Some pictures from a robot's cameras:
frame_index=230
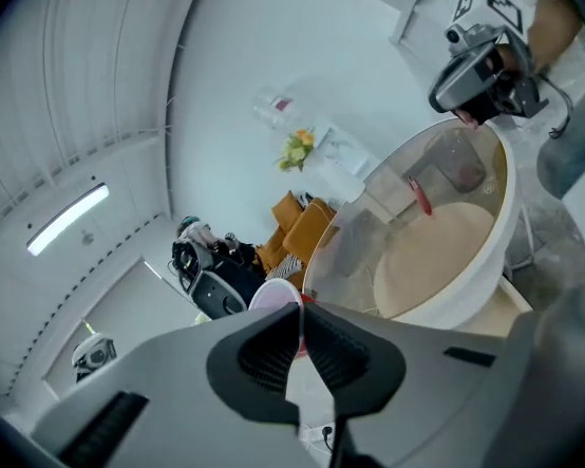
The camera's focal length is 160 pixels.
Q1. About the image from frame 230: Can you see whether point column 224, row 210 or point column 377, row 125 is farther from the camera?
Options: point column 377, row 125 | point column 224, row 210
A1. point column 224, row 210

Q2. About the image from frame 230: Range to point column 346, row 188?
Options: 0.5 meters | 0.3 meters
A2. 0.5 meters

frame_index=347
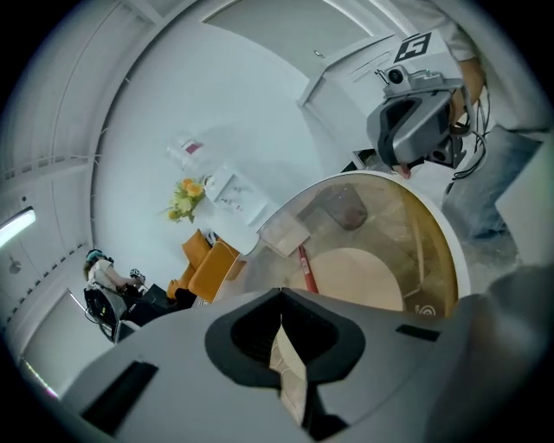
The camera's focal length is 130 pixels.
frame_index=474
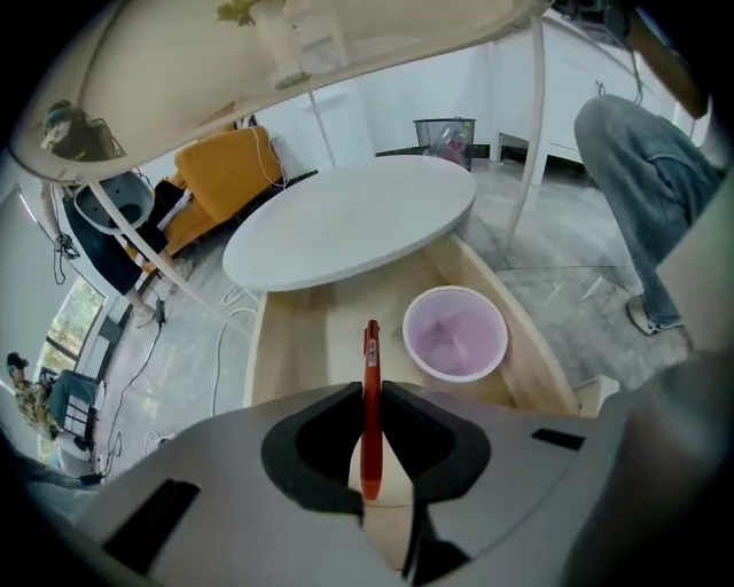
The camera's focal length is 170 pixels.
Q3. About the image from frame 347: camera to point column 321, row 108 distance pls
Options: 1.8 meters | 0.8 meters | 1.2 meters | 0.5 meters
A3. 0.8 meters

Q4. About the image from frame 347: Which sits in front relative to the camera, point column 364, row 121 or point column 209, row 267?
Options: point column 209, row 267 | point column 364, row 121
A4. point column 364, row 121

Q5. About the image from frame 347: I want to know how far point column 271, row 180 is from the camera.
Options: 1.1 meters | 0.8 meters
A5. 1.1 meters

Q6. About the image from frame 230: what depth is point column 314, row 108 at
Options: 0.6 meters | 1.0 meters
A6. 1.0 meters

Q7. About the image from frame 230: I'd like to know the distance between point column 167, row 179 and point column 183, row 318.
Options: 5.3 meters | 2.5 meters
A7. 2.5 meters

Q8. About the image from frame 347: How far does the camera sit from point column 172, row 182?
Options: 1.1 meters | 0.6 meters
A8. 1.1 meters

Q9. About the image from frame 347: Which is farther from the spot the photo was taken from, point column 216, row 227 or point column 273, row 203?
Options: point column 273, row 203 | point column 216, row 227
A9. point column 273, row 203

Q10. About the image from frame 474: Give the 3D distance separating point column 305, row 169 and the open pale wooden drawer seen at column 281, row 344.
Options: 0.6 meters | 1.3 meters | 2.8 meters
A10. 1.3 meters

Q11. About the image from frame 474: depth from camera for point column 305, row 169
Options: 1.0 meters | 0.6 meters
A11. 1.0 meters

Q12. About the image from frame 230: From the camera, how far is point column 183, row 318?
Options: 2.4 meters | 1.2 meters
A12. 2.4 meters

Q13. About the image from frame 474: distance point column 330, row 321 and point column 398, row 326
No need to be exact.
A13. 0.1 meters.

